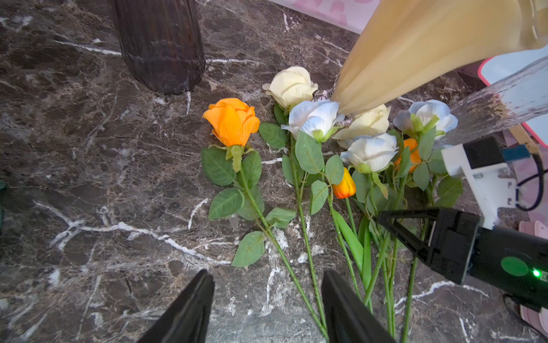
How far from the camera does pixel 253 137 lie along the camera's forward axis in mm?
302

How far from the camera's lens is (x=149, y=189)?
0.795 feet

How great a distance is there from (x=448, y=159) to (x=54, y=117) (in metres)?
0.469

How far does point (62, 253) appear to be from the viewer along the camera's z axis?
0.204 metres

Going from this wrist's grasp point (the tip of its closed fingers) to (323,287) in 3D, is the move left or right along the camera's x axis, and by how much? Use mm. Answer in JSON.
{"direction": "right", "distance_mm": 29}

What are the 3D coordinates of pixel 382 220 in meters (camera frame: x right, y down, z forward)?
(0.167, 0.067, 0.277)

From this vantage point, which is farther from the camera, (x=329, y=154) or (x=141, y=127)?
(x=329, y=154)

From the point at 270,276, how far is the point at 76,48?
390mm

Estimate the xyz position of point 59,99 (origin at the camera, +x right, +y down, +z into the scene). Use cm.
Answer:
(-26.0, -8.4, 23.9)

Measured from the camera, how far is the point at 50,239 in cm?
20.4

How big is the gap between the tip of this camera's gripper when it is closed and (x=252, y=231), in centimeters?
17.5

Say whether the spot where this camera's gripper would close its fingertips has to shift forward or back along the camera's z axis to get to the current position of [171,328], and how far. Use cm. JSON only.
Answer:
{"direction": "back", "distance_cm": 3.6}

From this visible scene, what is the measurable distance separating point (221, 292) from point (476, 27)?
1.103 ft

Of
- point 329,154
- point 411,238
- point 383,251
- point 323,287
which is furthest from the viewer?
point 329,154

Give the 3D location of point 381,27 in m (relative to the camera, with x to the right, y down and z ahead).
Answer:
(0.114, -0.134, 0.191)

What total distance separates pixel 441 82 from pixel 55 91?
0.763 m

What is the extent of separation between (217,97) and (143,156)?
0.133 meters

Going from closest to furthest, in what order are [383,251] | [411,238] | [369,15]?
[411,238] < [383,251] < [369,15]

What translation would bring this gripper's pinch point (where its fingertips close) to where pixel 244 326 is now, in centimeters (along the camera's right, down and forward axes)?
(-2.9, 12.7, 13.9)

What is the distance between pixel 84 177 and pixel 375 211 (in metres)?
0.388

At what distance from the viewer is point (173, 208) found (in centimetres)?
24.5

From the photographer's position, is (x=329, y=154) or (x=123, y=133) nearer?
(x=123, y=133)

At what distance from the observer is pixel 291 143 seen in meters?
0.305

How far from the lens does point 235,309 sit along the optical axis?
236mm

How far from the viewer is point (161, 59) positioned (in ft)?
0.716

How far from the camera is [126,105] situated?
25.9 cm

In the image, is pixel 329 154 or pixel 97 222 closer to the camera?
pixel 97 222
